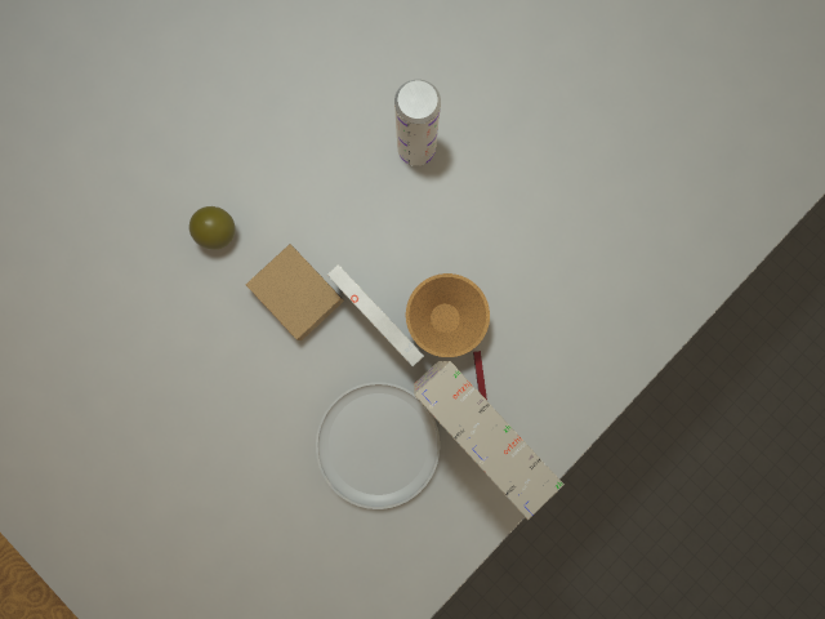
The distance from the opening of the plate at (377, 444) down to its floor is 1.0 centimetres.
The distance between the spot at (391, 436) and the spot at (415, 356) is 13.5 centimetres.
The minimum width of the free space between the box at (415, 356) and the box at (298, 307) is 0.7 centimetres.
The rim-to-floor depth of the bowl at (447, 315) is 5.1 centimetres.
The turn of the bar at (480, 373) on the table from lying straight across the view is 83°.
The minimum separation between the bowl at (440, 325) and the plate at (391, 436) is 6.7 centimetres.
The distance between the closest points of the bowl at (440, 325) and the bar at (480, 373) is 2.7 centimetres.
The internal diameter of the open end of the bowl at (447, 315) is 9.6 centimetres.
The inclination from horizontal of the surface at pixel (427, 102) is 0°.
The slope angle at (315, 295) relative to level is 0°.
